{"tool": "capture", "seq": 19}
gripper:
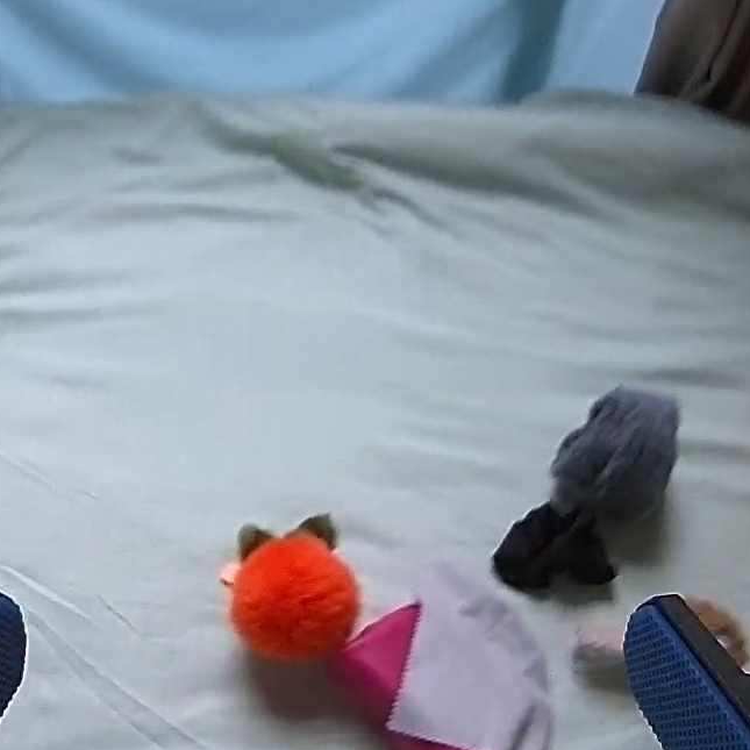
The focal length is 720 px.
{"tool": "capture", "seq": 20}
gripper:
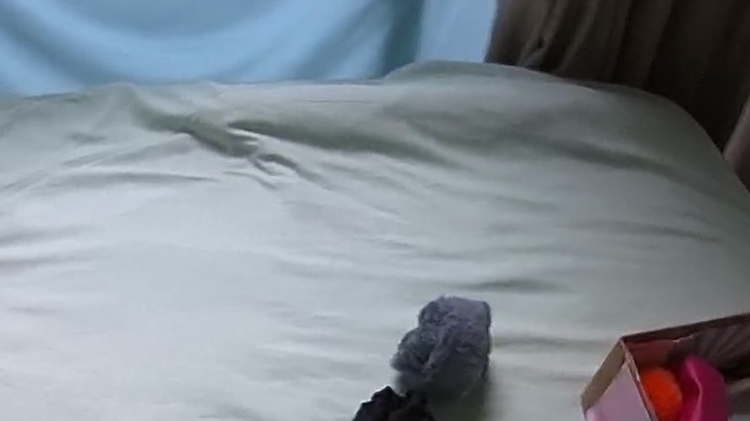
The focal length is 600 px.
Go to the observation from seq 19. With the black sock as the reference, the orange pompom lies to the left in the picture.
